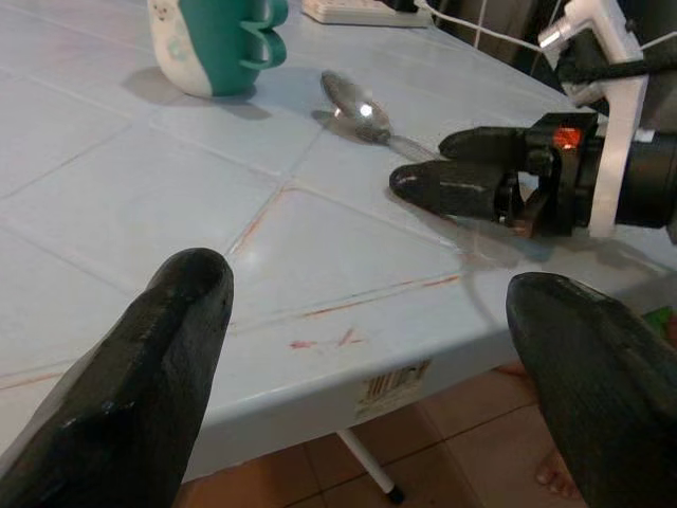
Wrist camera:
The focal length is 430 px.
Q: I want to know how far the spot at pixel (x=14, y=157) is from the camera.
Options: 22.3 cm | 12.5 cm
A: 22.3 cm
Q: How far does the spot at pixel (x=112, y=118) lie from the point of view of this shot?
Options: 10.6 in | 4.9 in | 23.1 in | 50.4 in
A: 10.6 in
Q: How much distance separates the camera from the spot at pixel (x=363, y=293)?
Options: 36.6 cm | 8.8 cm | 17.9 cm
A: 17.9 cm
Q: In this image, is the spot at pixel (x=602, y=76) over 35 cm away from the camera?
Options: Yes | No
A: No
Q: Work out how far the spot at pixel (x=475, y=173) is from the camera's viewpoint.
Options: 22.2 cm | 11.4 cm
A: 22.2 cm
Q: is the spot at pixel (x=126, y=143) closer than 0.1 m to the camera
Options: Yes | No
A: No
